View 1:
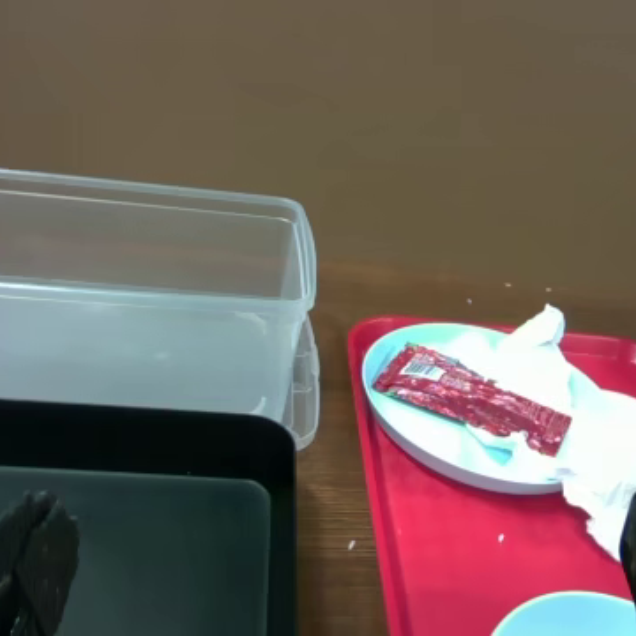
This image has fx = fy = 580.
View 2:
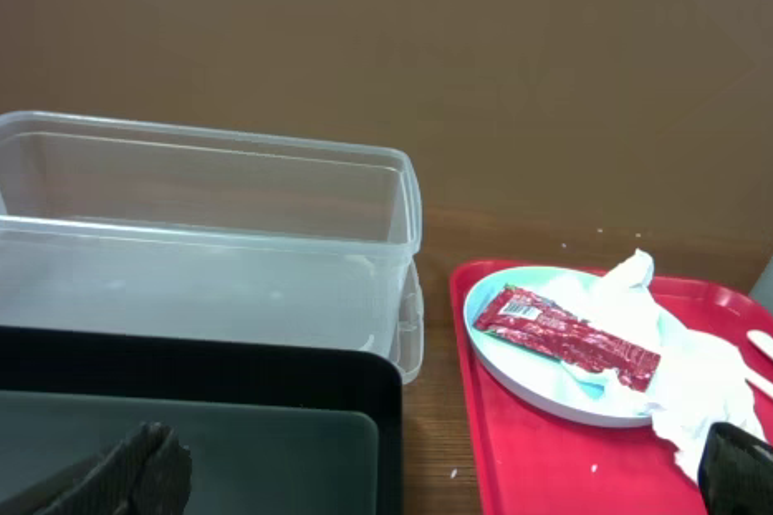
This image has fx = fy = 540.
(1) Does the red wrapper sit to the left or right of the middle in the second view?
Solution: Right
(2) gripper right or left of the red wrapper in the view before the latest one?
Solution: Left
